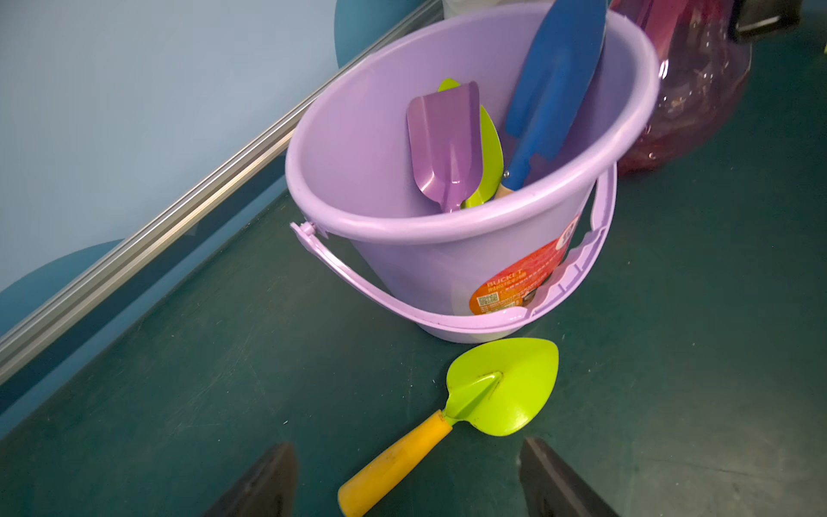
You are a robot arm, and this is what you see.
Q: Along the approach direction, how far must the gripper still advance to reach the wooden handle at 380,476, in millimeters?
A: Still 67 mm.
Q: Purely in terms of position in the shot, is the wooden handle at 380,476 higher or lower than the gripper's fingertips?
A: In the shot, the wooden handle at 380,476 appears lower than the gripper's fingertips.
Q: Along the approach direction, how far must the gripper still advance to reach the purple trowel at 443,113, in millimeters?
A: Still 217 mm.
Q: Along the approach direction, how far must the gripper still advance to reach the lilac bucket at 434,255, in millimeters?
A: Still 65 mm.
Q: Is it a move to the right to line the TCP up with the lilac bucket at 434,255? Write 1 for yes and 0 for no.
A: 1
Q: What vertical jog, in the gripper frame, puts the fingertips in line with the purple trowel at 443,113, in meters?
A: It's 0.095 m up in the gripper's frame.
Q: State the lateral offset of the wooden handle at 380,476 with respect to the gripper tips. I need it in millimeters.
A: About 20 mm left.
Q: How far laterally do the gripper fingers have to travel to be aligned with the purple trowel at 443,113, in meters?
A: Approximately 0.031 m right.
